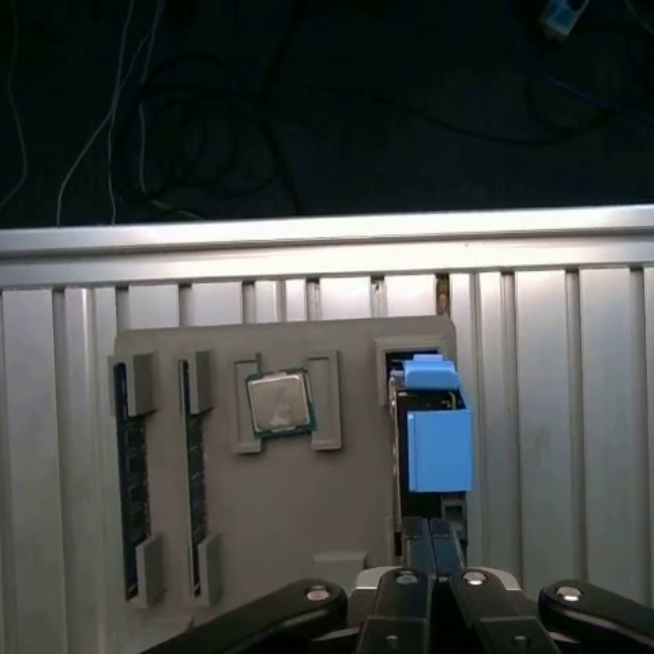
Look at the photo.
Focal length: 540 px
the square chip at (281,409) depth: 0.31 m.
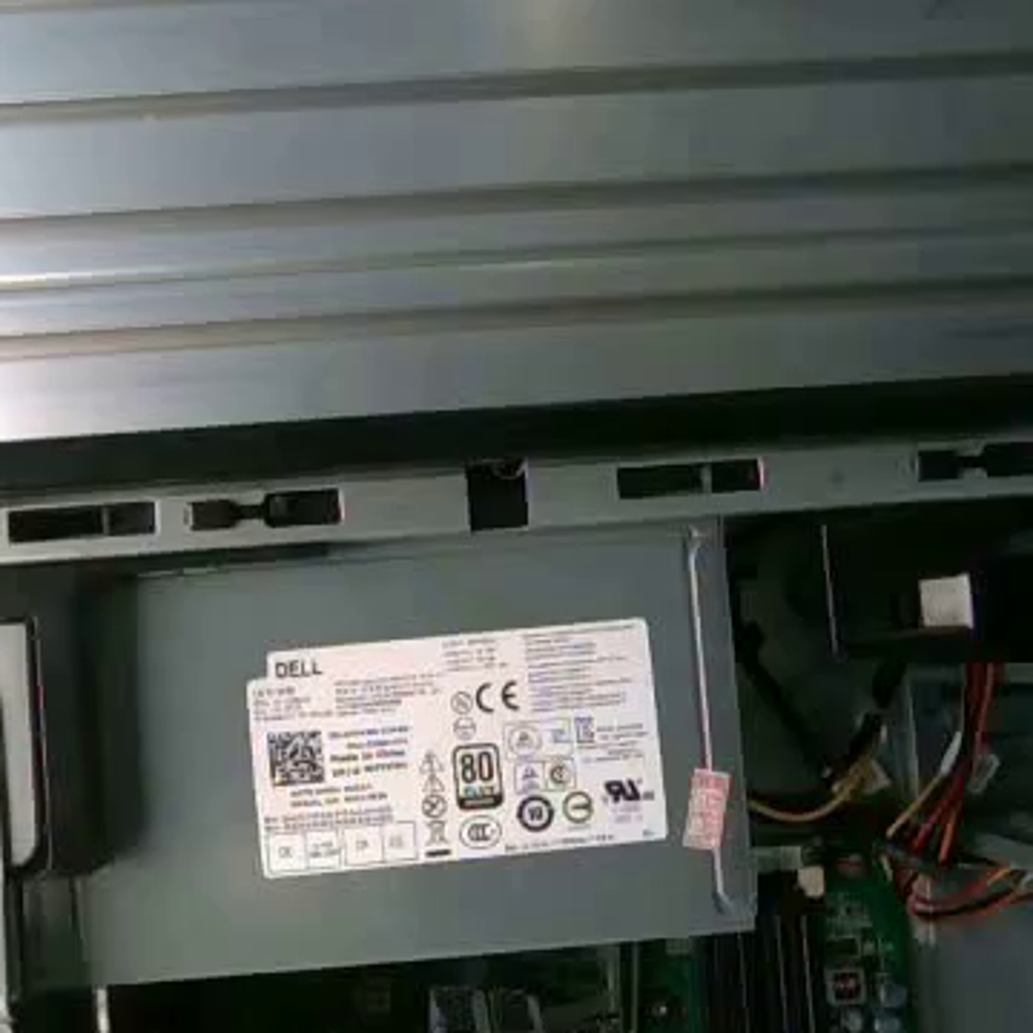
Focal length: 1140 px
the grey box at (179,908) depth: 0.21 m.
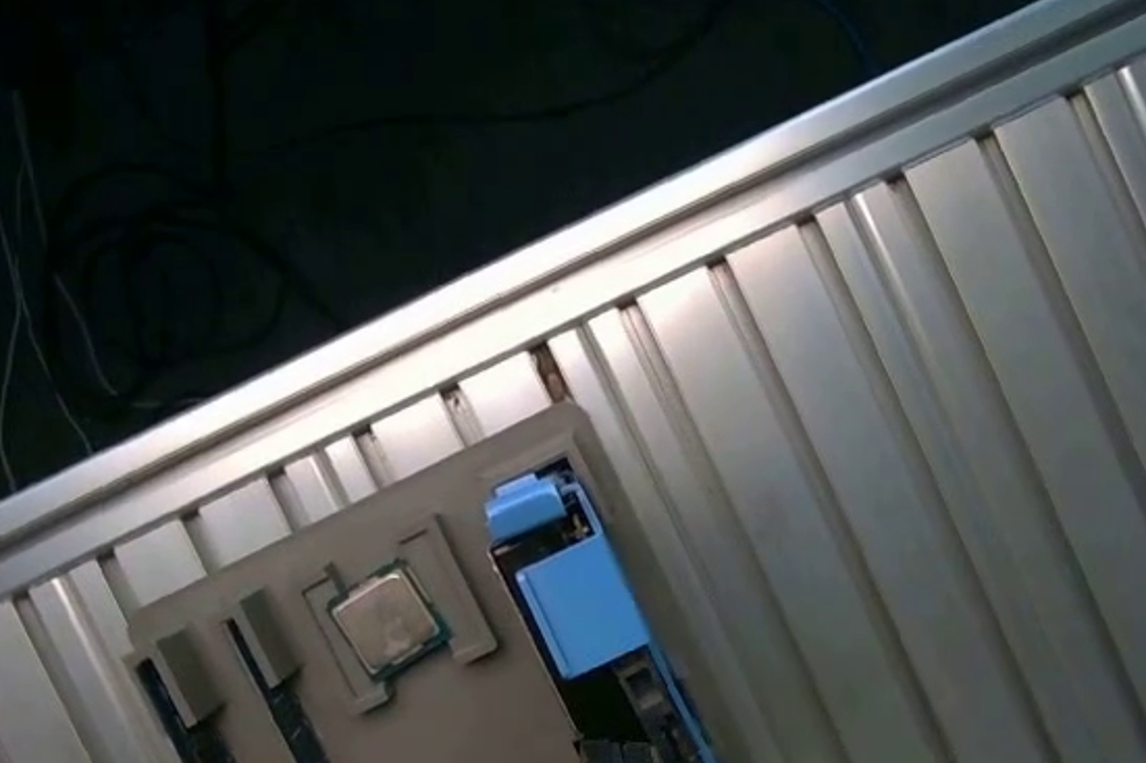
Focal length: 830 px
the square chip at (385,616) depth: 0.32 m.
